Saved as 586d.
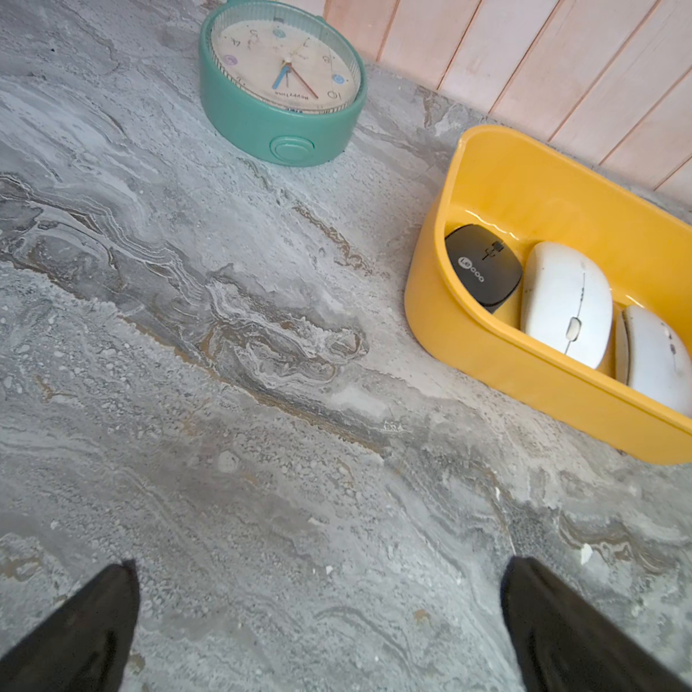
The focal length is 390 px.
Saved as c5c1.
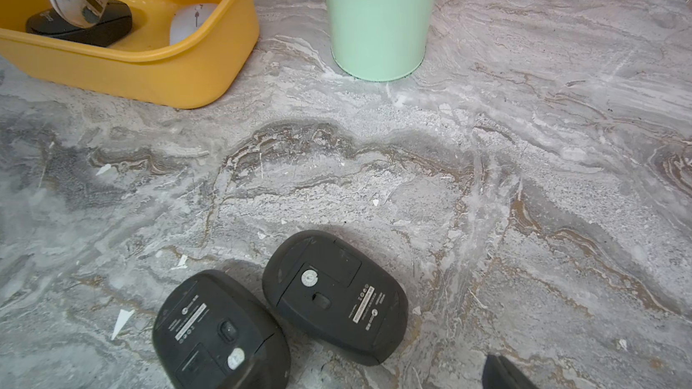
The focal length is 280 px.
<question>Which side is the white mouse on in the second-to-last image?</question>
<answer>right</answer>
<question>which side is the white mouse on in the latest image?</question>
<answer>left</answer>
